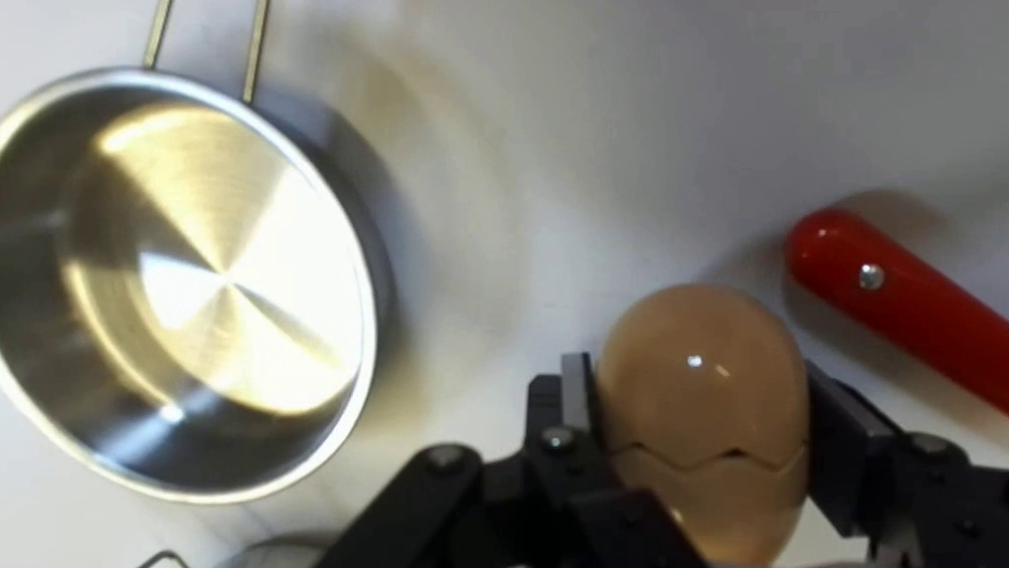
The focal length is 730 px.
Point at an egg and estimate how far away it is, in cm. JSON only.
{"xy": [704, 350], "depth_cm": 14.5}
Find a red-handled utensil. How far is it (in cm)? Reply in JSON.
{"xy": [965, 335], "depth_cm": 15.0}
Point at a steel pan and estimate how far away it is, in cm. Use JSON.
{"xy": [175, 286], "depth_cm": 19.1}
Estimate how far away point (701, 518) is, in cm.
14.5
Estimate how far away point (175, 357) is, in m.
0.198
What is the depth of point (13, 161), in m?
0.161
